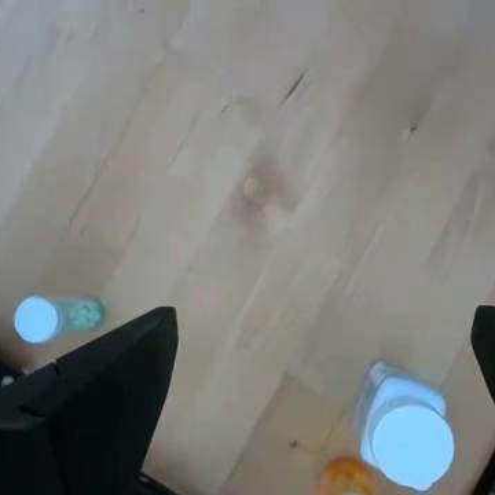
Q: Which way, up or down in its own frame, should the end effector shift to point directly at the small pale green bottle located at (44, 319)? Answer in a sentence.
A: Move down.
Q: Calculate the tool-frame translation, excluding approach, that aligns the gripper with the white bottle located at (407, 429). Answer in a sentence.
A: Move the gripper 51 mm right and 98 mm down.
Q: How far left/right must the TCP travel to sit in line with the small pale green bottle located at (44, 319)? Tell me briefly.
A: About 147 mm left, I think.
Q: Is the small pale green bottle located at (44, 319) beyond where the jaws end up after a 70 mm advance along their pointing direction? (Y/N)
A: Y
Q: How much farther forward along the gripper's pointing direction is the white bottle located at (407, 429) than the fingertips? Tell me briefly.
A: 75 mm.
